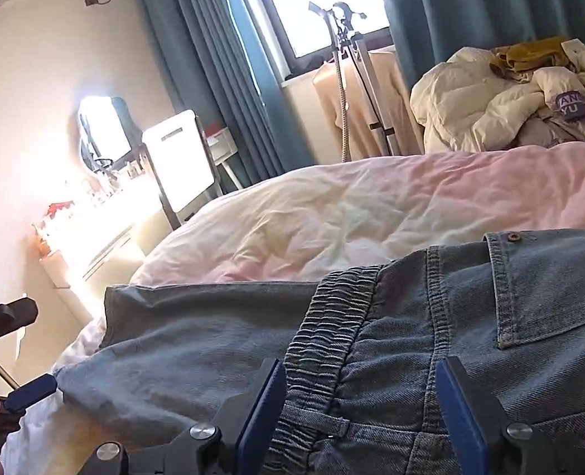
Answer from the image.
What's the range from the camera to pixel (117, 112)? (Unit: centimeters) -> 160.2 centimeters
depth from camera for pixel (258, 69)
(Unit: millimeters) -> 1599 millimeters
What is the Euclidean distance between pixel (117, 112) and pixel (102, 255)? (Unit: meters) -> 0.861 meters
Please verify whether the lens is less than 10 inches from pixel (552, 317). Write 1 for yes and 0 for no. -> 1
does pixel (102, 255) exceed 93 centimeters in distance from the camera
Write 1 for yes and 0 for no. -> 1
